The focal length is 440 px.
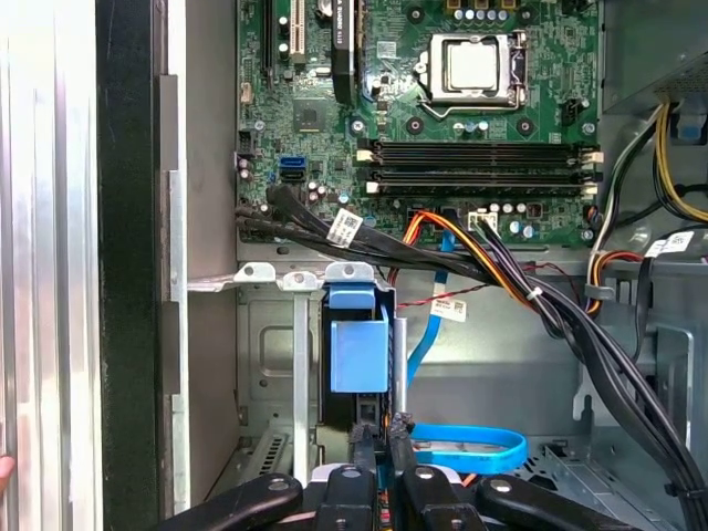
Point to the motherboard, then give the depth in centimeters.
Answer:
[444, 122], 29.5 centimeters

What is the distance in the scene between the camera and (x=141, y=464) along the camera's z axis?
0.471 feet

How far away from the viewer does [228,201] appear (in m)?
0.28

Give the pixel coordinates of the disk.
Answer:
(357,352)

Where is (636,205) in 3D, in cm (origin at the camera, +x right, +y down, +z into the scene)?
(19.9, -4.7, 30.4)

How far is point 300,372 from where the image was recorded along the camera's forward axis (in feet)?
0.53

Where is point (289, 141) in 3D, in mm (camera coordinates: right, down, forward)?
(-43, -88, 295)

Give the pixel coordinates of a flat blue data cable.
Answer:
[501,458]

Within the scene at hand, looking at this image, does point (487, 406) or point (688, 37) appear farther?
point (487, 406)

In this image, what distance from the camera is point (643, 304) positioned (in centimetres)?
23.3

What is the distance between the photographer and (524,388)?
320 millimetres

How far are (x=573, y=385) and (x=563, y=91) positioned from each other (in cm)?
20.9

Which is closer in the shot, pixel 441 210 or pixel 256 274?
pixel 256 274

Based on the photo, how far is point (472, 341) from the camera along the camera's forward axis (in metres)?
0.32

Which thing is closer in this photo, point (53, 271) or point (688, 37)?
point (688, 37)

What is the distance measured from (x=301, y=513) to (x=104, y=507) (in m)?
0.09

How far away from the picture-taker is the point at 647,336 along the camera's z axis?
0.995 feet

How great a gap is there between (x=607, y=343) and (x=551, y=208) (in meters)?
0.11

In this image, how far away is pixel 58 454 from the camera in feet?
1.06

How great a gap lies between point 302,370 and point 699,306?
193 millimetres
